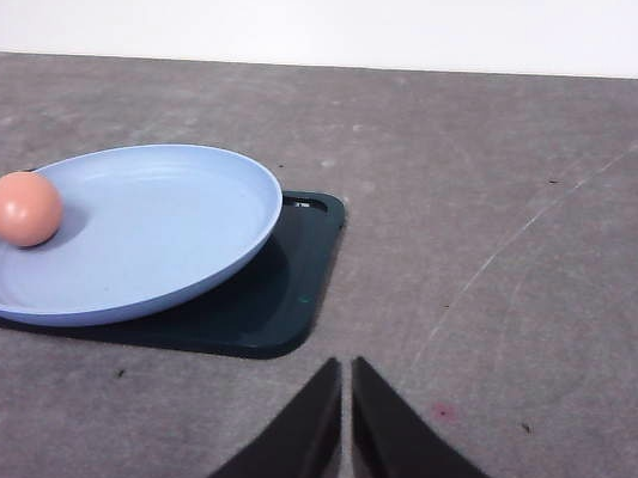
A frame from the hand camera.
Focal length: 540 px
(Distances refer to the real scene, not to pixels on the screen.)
Say how far pixel 102,160 is from pixel 419,93. approx. 35.7 centimeters
Next, the distance between pixel 395,2 and pixel 408,453. approx. 65.8 centimeters
what is distance of pixel 419,93 to the camera approx. 61.5 centimeters
What's the range from the camera to pixel 548,171? approx. 45.0 centimeters
Pixel 548,171 and pixel 518,262: distance? approx. 14.3 centimeters
Give me the difference in range between pixel 395,2 and pixel 518,262, the first being farther. approx. 30.6 centimeters
Depth-wise, which is further back, pixel 408,453 or pixel 102,160? pixel 102,160
What's the distance to pixel 545,175 from the camera position? approx. 44.4 centimeters
